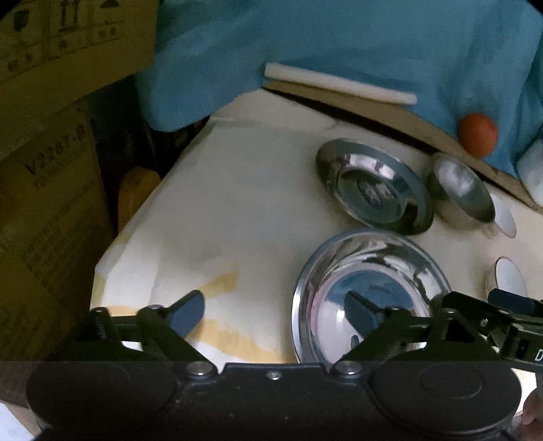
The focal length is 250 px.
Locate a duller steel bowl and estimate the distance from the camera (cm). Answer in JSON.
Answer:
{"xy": [461, 190], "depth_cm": 29.1}

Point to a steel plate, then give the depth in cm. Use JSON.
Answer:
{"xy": [373, 187], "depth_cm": 28.7}

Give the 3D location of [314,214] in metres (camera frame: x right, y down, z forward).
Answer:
(0.038, -0.020, 0.251)

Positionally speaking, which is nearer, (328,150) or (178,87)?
(178,87)

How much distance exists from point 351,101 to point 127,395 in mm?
340

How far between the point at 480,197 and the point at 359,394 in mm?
372

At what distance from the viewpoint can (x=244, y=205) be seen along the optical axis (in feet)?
0.792

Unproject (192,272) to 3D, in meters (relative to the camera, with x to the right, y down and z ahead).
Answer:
(-0.065, 0.030, 0.193)

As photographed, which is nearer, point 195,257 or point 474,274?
point 195,257

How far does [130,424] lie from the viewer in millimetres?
34

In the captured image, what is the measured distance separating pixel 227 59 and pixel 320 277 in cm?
21.5

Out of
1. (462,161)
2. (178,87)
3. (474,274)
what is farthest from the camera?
(462,161)

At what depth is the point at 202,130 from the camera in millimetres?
283

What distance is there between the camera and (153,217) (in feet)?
0.693

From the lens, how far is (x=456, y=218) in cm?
25.1

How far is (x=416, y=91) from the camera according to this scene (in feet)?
0.974

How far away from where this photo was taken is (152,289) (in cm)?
17.5

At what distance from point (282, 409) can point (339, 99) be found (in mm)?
320

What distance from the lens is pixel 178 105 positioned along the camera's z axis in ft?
0.600

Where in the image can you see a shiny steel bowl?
(370, 291)
